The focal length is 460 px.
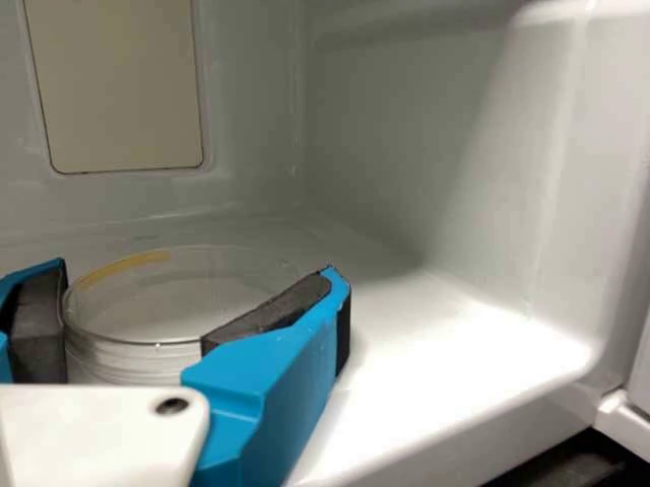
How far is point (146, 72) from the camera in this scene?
12.00 inches

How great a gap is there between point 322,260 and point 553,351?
0.426ft

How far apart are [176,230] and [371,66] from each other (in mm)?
168

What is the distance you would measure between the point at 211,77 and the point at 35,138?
0.392ft

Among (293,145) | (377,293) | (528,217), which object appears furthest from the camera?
(293,145)

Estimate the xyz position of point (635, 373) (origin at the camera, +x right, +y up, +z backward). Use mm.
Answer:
(118, -51, -172)

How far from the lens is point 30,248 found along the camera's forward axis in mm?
286

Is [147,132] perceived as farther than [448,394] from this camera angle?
Yes

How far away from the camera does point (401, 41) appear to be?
0.796 feet

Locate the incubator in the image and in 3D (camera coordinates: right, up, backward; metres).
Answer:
[457,203], at (0.066, 0.018, -0.221)

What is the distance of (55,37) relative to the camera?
275mm

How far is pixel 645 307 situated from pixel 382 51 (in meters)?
0.182

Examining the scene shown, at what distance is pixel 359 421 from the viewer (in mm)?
144

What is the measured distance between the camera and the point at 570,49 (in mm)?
159

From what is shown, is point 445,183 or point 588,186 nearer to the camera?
point 588,186

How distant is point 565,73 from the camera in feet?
0.532

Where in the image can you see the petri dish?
(153,316)

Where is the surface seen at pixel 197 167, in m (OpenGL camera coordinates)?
(-0.091, 0.053, -0.337)

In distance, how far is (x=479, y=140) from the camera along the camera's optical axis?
0.202 m
